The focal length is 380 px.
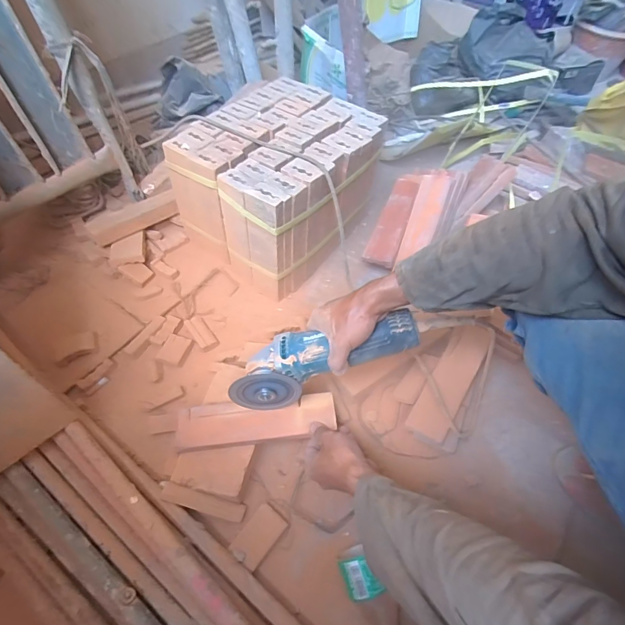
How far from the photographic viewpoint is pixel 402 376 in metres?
0.656

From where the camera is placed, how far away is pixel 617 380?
1.150 ft

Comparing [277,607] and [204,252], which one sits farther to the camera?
[204,252]

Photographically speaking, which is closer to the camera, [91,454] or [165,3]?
[91,454]

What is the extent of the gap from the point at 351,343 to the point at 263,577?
13.00 inches

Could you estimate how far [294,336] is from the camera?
0.532 meters

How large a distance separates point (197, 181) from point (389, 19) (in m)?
0.974

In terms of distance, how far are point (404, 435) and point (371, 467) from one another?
19.0 cm

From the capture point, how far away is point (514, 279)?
0.369m

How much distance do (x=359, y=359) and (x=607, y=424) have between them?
0.878 ft

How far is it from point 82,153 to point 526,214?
787 millimetres

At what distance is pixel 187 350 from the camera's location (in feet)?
2.255

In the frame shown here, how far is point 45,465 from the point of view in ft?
1.772

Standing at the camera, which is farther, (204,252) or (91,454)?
(204,252)

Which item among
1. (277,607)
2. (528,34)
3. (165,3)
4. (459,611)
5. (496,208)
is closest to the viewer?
(459,611)

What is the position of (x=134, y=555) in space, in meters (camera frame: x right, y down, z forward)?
(-0.230, 0.314, 0.487)

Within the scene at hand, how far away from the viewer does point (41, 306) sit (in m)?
0.722

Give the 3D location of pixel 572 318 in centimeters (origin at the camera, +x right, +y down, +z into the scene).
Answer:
(25.2, 0.6, 36.6)

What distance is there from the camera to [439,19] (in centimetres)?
121.6

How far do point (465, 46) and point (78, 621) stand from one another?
4.722ft

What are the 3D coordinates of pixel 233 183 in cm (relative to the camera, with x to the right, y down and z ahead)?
(-12.8, -20.9, 61.1)

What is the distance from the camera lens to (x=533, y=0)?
1414 millimetres

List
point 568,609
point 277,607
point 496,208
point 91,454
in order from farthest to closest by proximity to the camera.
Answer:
point 496,208 > point 91,454 > point 277,607 > point 568,609
